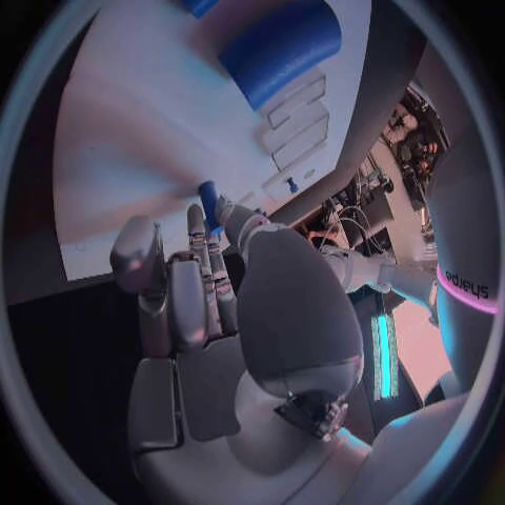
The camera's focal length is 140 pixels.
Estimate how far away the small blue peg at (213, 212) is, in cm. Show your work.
Actual span ≈ 4.3 cm
Edges: (205, 182), (218, 232)
Apparent span = √((218 − 205)² + (232 − 182)²) = 52 px
Distance = focal length × actual span / apparent span = 140 × 4.3 / 52 = 11.6 cm
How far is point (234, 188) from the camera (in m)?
0.18
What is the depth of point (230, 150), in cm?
11.8
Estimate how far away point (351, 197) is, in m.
0.66
